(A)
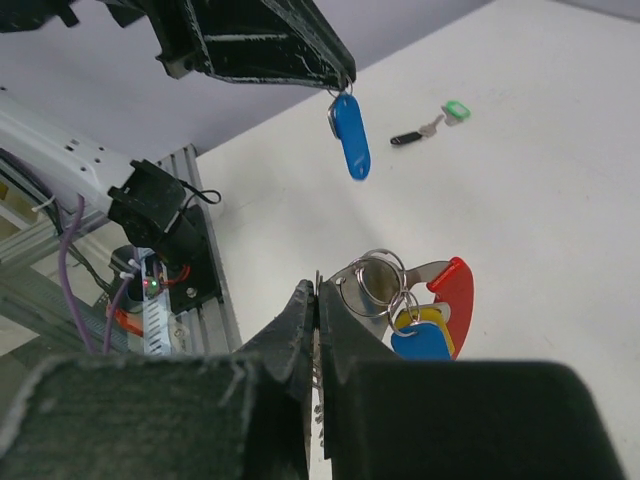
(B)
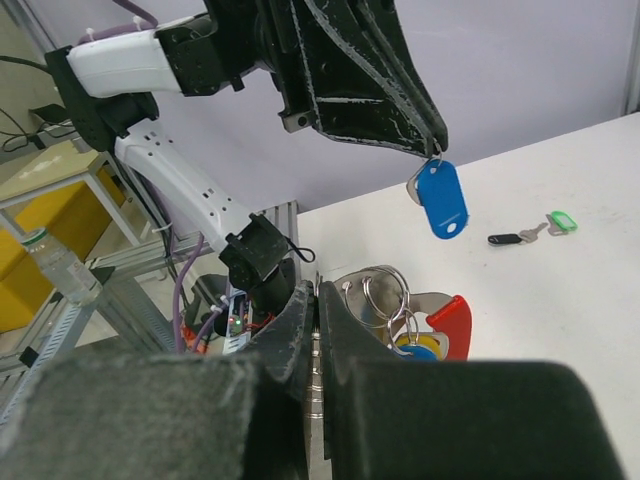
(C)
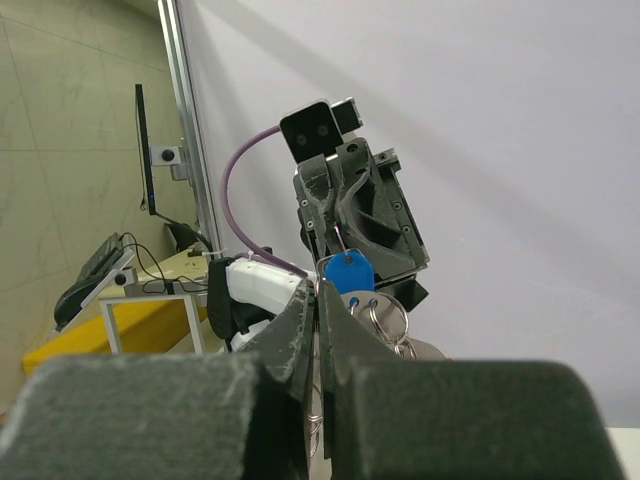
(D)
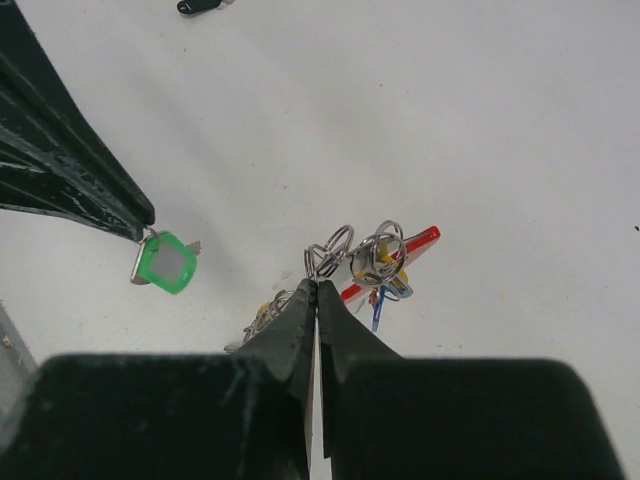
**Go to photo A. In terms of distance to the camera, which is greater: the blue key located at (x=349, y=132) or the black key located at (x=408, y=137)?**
the black key

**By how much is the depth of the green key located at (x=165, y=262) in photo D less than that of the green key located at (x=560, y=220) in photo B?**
40.9 cm

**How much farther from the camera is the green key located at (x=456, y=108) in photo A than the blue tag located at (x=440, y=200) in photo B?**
38.6 cm

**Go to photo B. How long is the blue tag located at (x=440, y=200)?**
3.9 cm

